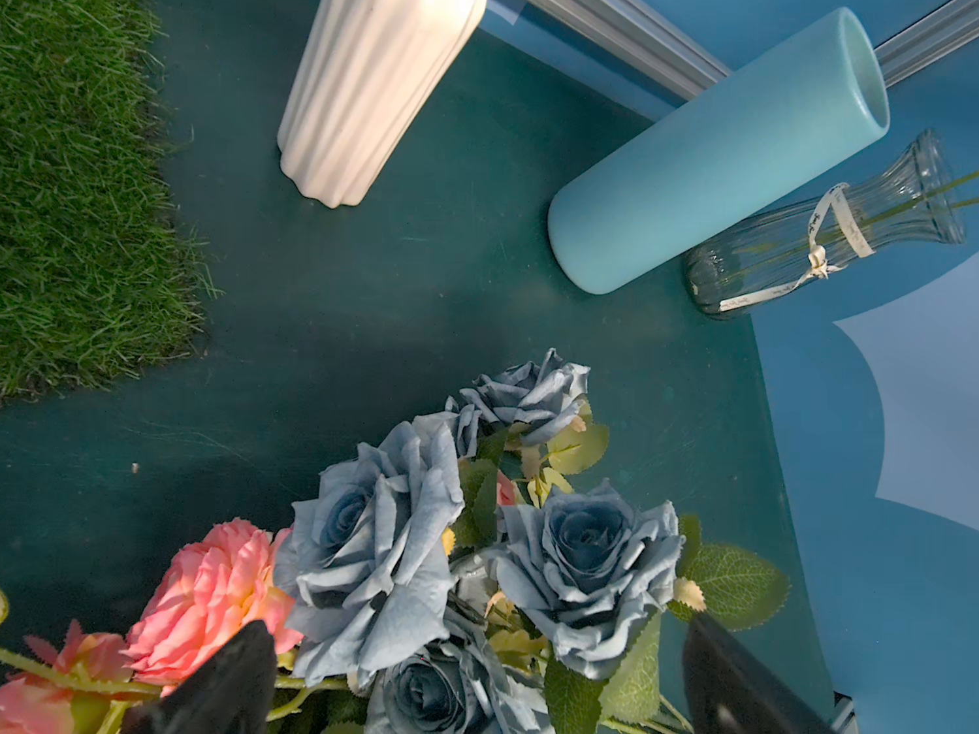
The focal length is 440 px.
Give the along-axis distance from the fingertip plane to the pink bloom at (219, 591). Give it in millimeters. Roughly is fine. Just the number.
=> 49
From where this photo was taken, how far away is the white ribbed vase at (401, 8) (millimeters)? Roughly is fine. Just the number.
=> 154
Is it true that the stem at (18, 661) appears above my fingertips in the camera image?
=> no
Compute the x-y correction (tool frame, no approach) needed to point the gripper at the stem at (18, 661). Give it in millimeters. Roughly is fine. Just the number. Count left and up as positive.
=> 157, -61
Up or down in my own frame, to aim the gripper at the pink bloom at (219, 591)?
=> down
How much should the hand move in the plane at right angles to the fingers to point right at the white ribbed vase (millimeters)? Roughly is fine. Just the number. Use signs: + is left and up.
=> 27, 126
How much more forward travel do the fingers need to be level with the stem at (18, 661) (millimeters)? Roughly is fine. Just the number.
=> 29
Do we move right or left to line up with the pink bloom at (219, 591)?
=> left
